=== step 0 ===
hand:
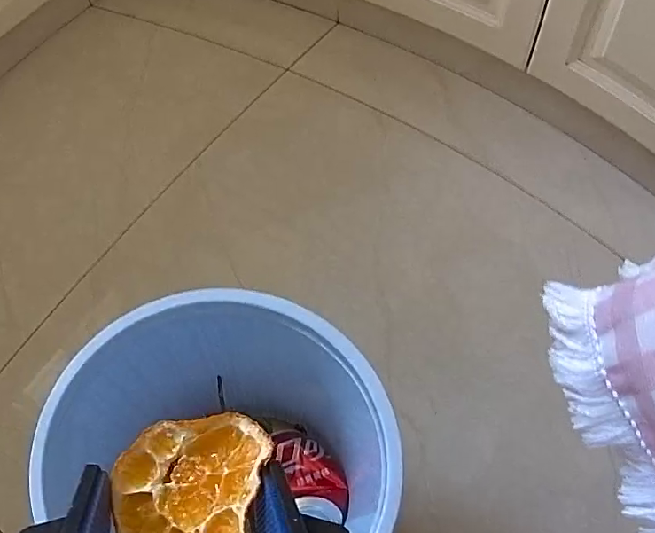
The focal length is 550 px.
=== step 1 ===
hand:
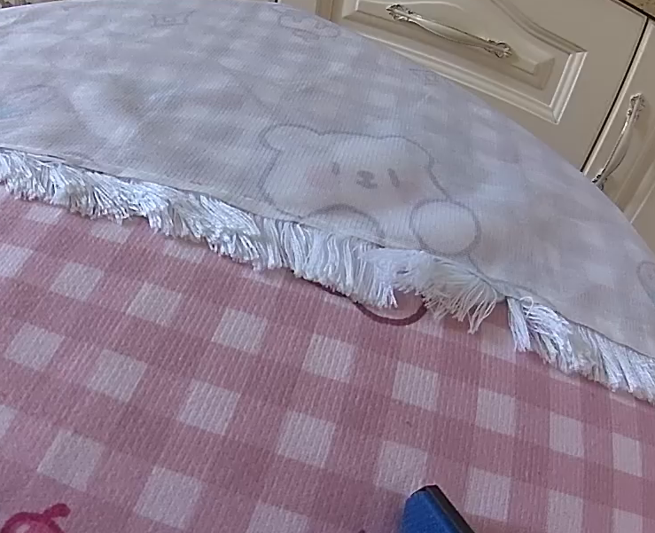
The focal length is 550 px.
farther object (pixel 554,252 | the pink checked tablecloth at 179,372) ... Pixel 554,252
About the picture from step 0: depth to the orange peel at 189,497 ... 4.2in
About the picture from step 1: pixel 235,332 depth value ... 5.4in
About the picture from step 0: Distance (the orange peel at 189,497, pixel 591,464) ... 24.7in
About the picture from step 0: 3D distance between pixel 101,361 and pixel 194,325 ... 2.9in
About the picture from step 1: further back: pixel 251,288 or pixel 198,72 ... Pixel 198,72
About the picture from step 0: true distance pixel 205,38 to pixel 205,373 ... 27.5in
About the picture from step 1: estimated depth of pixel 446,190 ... 7.7in
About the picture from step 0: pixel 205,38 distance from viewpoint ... 36.5in
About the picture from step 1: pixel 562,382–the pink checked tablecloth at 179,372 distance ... 4.3in
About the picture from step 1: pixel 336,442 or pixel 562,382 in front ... Pixel 336,442
